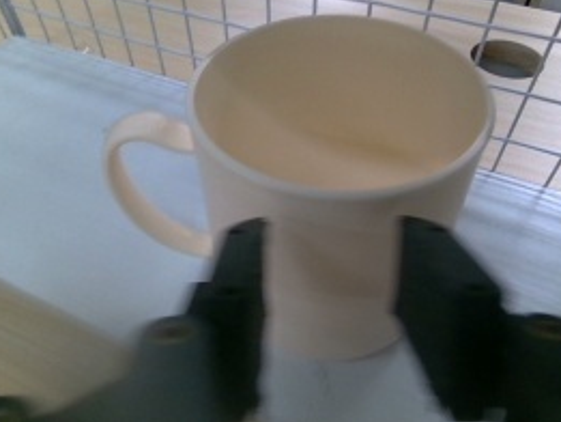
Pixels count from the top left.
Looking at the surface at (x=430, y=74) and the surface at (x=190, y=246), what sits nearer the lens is the surface at (x=430, y=74).
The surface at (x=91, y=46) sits 34.9 cm from the camera.
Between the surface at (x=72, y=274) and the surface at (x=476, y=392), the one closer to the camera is the surface at (x=476, y=392).
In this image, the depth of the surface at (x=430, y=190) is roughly 9.2 cm.
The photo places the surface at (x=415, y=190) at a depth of 9.0 cm.
